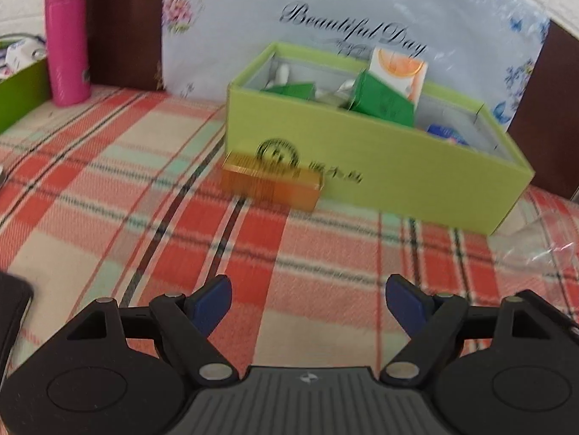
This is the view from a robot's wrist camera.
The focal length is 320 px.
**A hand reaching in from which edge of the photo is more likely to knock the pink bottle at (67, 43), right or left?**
Left.

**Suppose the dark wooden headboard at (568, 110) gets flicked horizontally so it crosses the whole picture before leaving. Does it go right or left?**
Left.

